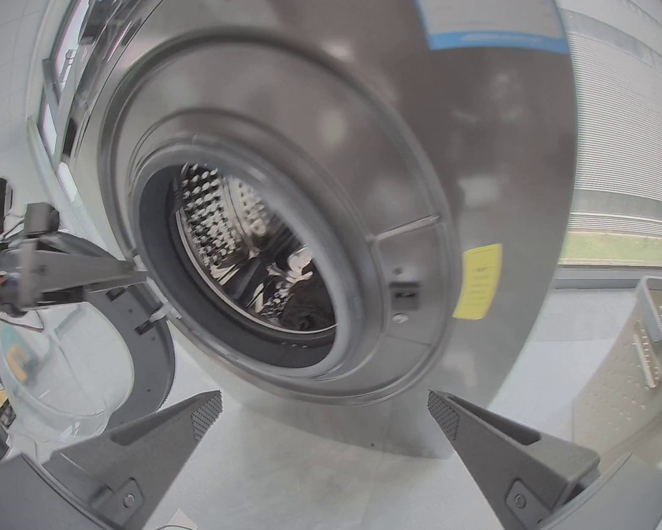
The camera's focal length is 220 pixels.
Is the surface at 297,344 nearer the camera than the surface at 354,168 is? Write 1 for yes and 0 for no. 0
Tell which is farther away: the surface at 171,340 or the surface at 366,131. surface at 171,340
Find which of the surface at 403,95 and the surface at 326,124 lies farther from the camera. surface at 326,124
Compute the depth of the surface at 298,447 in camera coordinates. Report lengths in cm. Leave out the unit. 43.6
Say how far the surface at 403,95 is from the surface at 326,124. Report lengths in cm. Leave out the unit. 4.0
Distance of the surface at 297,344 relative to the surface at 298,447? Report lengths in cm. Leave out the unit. 34.5
